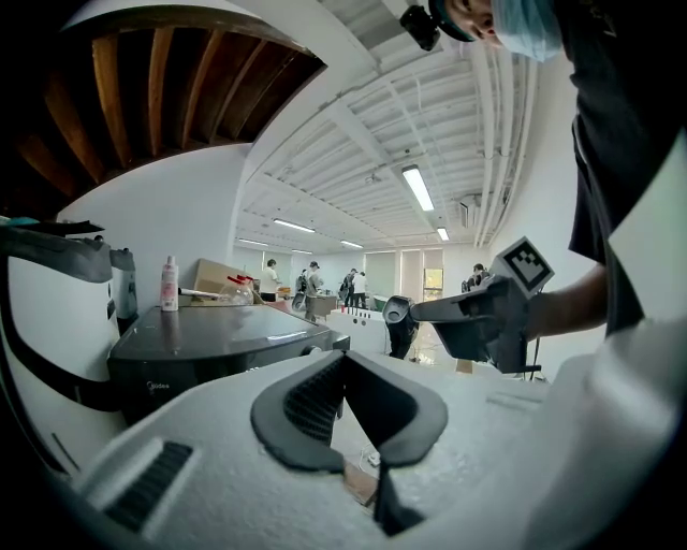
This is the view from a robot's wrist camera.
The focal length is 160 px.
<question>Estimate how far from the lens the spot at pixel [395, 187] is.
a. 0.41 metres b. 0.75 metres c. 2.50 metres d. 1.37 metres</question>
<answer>c</answer>
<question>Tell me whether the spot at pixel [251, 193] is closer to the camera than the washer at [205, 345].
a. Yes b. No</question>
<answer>b</answer>
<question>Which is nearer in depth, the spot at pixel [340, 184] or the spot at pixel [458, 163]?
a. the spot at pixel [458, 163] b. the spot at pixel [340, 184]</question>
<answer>a</answer>
